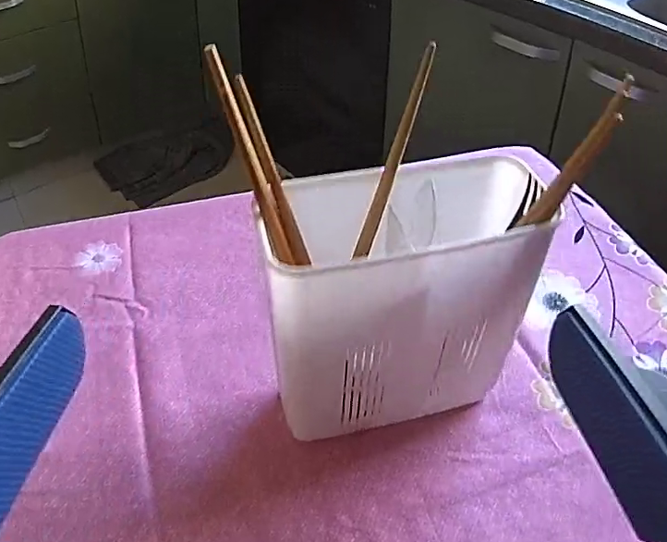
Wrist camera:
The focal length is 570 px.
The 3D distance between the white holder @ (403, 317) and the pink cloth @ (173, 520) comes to 17.9 centimeters.
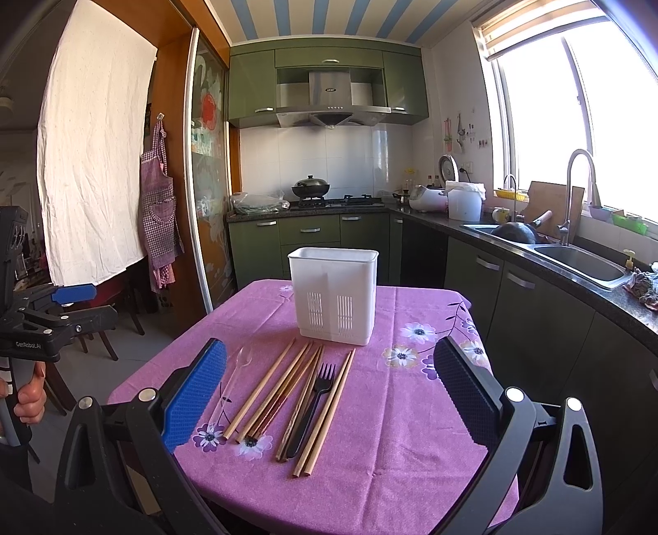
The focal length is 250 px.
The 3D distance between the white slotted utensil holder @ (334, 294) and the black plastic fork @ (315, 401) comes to 17.2 centimeters.
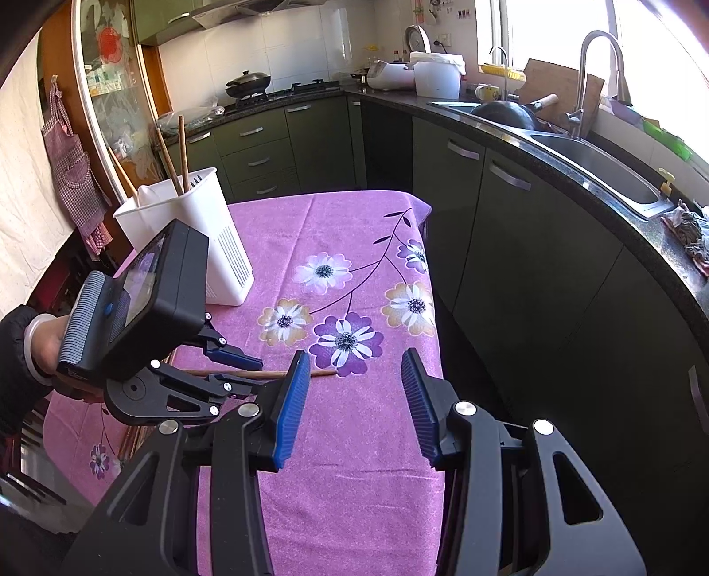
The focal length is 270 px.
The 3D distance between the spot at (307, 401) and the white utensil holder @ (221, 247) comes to 17.6 centimeters.
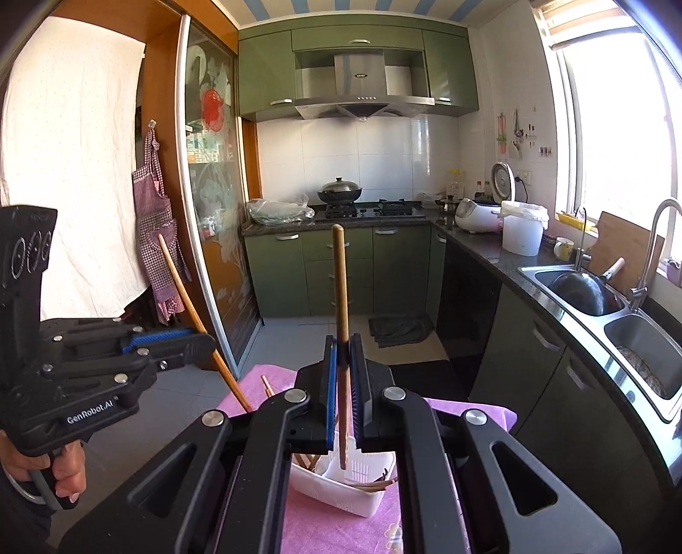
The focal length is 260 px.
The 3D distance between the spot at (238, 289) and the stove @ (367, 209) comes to 108.1 centimeters.
